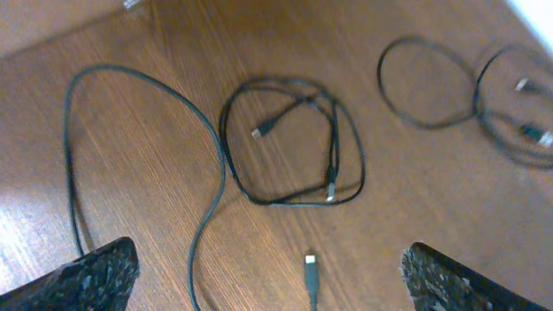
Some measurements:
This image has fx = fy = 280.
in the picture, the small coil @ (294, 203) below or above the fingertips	above
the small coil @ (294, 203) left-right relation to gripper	right
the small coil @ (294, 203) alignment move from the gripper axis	1.7 cm to the right and 9.0 cm down
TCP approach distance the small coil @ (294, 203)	15.5 cm
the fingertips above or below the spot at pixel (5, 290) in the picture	above
